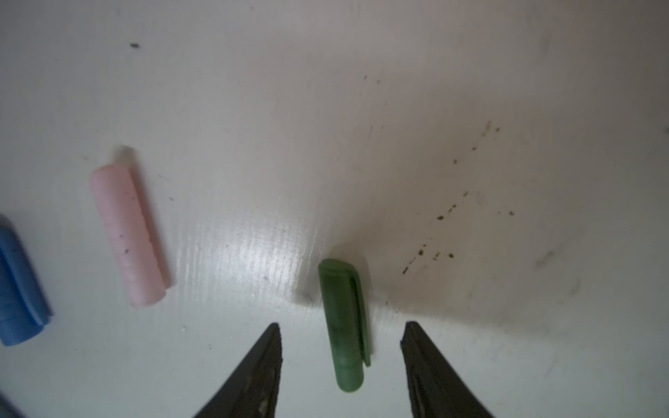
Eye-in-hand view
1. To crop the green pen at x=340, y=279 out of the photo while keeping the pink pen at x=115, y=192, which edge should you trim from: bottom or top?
Bottom
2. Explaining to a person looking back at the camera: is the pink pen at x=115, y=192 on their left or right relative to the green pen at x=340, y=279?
Right
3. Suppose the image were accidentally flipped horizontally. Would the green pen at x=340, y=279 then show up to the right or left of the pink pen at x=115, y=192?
Left
